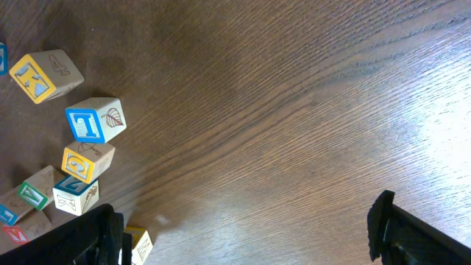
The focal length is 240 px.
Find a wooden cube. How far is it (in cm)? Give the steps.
Position in the image: (45, 73)
Endpoints: (24, 90), (68, 57)
Size in the image = √((68 - 24)² + (90 - 57)²) = 55 px
Actual size ≈ 4.2 cm
Distance from the camera = focal length · actual size / size in the image = 240 · 4.2 / 55 = 18.3 cm
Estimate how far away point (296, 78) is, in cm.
17.4
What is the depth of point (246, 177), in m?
0.221
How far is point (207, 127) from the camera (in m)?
0.207
